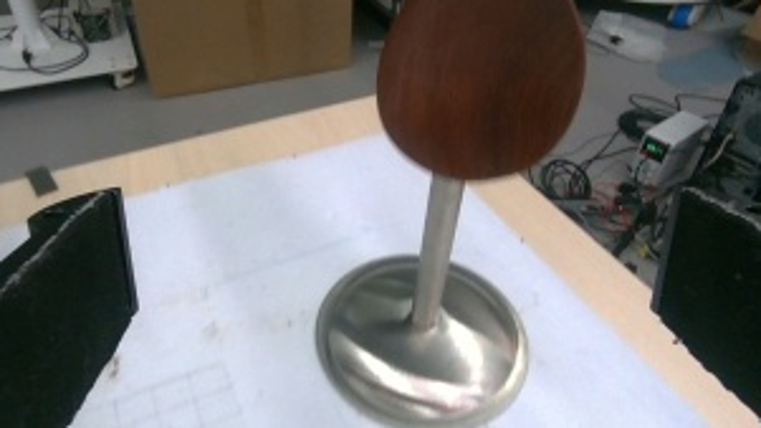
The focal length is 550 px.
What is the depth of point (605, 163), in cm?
164.7
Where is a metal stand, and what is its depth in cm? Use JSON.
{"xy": [420, 340], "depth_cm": 38.0}
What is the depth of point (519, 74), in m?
0.193
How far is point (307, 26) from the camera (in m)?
1.910
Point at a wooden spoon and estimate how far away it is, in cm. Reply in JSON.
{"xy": [481, 64], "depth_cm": 19.4}
